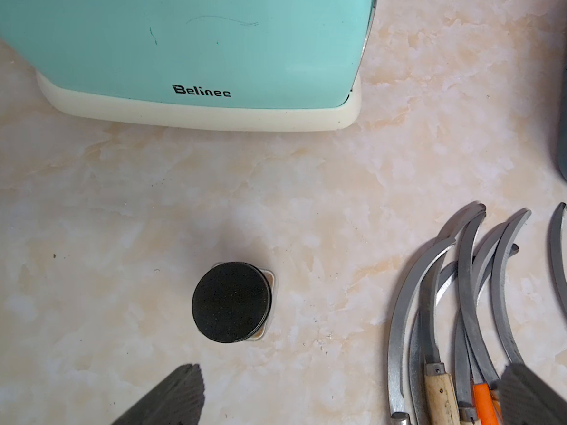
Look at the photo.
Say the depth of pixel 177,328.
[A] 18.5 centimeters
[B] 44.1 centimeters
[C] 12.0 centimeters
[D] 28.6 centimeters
D
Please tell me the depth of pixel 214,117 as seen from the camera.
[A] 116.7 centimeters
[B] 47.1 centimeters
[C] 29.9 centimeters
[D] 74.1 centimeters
C
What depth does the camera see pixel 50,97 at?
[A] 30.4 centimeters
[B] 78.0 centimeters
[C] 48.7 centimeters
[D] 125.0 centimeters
A
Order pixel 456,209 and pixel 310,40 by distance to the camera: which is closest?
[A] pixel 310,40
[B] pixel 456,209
A
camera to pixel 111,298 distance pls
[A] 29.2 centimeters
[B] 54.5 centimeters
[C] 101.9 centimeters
A
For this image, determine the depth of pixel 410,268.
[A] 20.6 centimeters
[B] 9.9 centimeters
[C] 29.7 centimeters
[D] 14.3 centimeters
C
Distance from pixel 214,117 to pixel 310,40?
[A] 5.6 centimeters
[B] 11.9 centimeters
B
